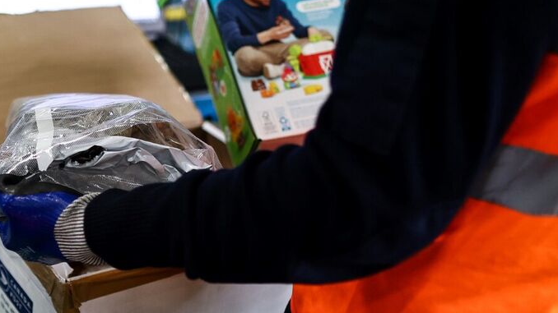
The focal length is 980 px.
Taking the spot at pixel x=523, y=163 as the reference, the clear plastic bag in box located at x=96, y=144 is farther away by 241 mm.
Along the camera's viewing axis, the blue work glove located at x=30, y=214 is 981 mm out.
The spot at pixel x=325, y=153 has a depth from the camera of 833 mm.
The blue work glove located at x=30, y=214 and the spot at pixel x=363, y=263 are 330 mm apart.
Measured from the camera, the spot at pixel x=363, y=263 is 863 mm away.
